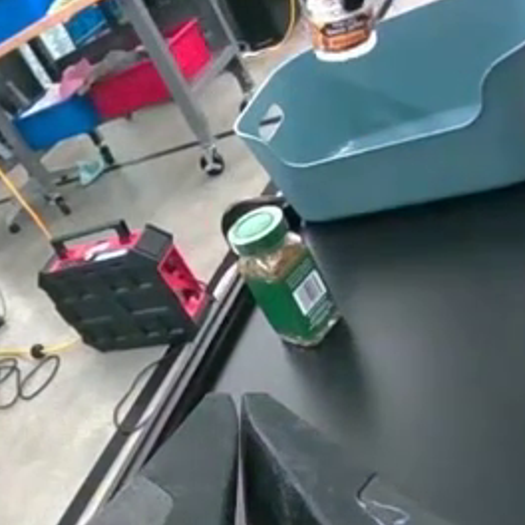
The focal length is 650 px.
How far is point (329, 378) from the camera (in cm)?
47.2
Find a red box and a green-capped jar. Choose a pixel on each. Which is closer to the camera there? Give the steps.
Red box: pixel (130, 90), depth ≈ 336.0 cm
Green-capped jar: pixel (281, 273), depth ≈ 47.3 cm
Depths: 47.3 < 336.0
Closer to the camera: green-capped jar
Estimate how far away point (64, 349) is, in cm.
274.3
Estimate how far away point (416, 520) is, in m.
0.064
